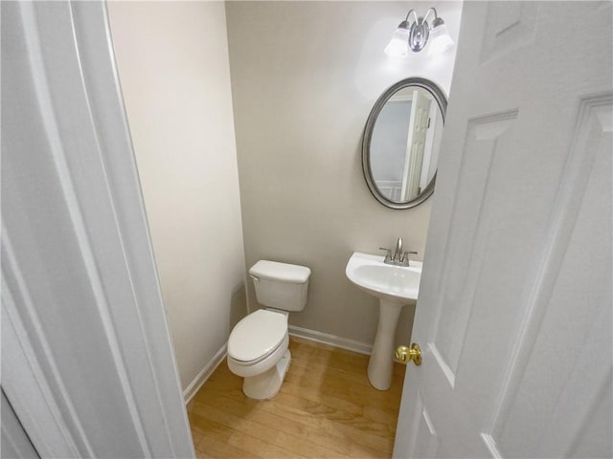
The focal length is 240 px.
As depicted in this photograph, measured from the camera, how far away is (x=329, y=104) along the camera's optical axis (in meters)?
1.41

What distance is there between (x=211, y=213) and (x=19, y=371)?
3.89 feet

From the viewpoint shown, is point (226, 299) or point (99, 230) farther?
point (226, 299)

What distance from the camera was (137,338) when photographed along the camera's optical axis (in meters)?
0.43

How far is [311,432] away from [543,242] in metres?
1.53

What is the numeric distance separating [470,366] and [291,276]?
4.09 feet

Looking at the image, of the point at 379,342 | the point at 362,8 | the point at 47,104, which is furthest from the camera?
the point at 379,342

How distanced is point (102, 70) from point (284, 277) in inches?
55.8

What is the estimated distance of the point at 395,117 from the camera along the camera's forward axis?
1348 mm

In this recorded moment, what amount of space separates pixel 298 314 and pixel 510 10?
1902 millimetres

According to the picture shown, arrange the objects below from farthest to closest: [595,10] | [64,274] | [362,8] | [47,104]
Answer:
1. [362,8]
2. [64,274]
3. [47,104]
4. [595,10]

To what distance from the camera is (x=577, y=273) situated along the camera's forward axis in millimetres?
279

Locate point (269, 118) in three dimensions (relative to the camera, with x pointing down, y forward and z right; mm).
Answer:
(-704, 1533, -233)

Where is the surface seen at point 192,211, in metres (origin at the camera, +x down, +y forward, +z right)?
(-0.10, 1.36, -0.64)

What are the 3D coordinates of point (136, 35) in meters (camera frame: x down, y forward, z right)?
(-0.77, 0.97, -0.68)

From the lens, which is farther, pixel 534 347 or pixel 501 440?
pixel 501 440

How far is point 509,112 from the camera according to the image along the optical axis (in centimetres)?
38

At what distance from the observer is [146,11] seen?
3.26 ft

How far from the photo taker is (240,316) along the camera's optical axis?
1977mm

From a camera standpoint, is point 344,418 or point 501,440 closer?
point 501,440

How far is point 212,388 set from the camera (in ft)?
5.20

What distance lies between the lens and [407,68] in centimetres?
125

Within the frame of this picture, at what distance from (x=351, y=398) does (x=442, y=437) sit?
113 cm
